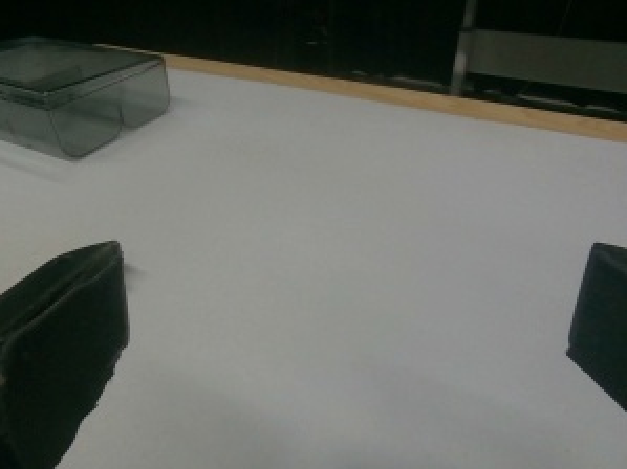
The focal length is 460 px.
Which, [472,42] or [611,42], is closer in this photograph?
[611,42]

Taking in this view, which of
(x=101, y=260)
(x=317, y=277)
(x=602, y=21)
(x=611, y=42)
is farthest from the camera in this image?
(x=602, y=21)

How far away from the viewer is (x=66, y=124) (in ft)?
1.08

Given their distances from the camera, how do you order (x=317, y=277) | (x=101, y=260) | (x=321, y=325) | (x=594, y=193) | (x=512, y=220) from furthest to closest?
(x=594, y=193), (x=512, y=220), (x=317, y=277), (x=321, y=325), (x=101, y=260)

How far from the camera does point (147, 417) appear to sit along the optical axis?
0.18m

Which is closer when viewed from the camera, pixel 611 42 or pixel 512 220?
pixel 512 220

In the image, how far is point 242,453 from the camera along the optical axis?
169mm

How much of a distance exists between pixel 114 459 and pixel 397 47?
214.0cm

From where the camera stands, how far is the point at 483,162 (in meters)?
0.34

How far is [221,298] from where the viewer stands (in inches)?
9.14

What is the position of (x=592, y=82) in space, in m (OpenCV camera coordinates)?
(0.931, -0.508, 1.537)

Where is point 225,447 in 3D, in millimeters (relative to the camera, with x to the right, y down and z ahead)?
(-33, 81, 171)

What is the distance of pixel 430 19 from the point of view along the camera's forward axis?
1924 mm

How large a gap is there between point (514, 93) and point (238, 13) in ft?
3.77

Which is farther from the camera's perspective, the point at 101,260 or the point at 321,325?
the point at 321,325

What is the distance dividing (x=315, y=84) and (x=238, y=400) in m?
0.42

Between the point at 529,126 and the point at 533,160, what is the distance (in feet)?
0.29

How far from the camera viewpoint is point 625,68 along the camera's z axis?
146.5cm

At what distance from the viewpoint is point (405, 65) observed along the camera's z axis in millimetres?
2132

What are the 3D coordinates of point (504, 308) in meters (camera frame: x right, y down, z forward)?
(0.094, 0.037, 0.227)

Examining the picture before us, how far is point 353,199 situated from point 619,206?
17.0cm

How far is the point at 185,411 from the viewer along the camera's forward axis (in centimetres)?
18.3
